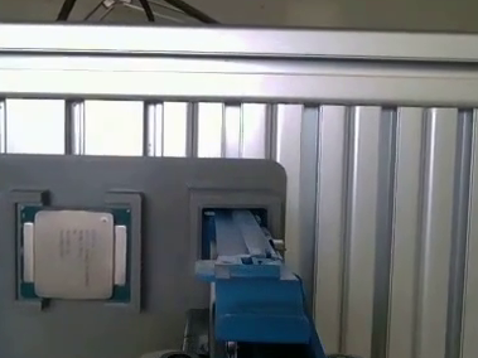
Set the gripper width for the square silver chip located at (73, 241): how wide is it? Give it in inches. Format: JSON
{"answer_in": 1.5}
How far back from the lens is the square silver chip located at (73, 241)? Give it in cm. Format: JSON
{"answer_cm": 23.2}
